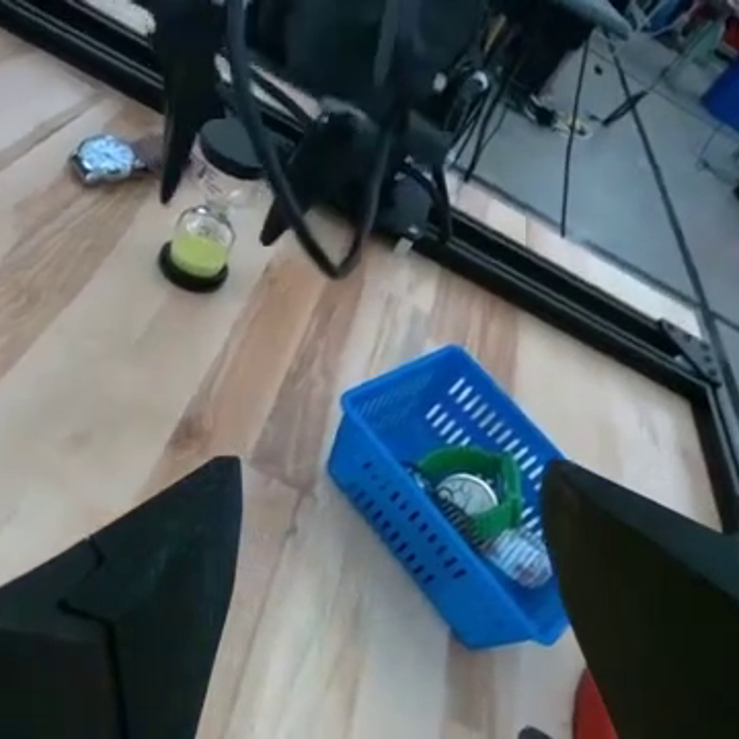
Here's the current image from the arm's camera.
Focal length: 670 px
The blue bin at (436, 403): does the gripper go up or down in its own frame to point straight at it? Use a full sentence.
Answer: In the gripper's frame, pointing straight at the blue bin at (436, 403) requires the gripper to move down.
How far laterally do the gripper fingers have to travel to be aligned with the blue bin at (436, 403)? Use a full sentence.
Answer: I need to move sideways to line up with the blue bin at (436, 403), and the move is 6 centimetres right.
